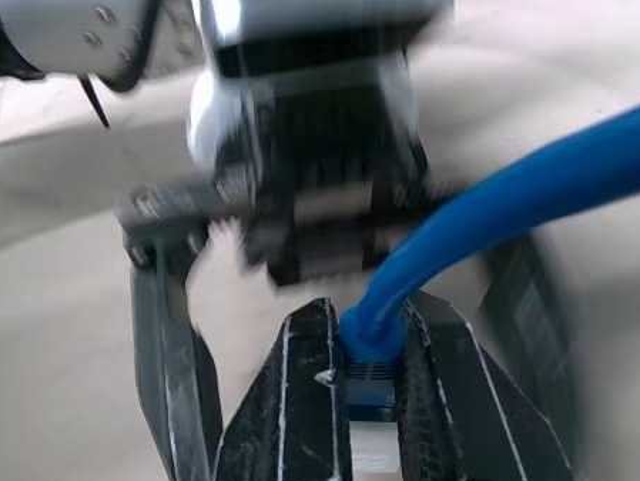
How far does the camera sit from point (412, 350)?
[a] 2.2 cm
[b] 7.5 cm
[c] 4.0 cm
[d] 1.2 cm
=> [b]
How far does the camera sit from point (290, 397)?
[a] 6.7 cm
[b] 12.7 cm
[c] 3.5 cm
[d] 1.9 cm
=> [a]
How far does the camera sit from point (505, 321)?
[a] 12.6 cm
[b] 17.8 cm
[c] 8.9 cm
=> [a]
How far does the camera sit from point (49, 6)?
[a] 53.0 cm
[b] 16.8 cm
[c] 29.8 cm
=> [b]
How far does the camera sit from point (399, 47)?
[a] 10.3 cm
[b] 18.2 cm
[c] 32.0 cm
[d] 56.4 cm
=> [a]
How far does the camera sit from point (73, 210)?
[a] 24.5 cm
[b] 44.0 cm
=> [a]
